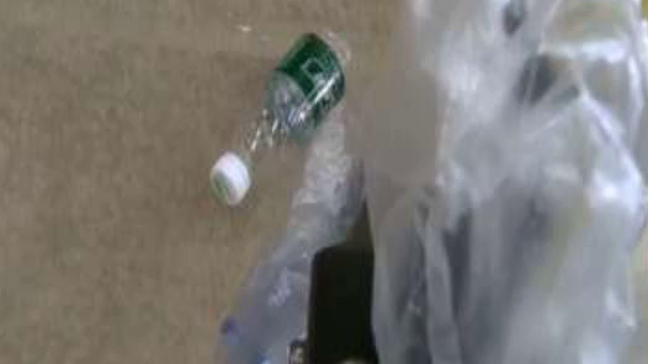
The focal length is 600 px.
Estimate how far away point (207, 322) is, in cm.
48.5
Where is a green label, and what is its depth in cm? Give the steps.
Position in the image: (311, 63)
Edges: (299, 87), (336, 59)
Apparent size = sqrt((336 - 299)**2 + (87 - 59)**2) = 46 px
Physical size ~ 4.4 cm
Distance from the camera = focal length * physical size / apparent size = 600 * 4.4 / 46 = 57.4 cm
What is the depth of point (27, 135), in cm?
48.1
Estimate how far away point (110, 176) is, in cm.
49.3
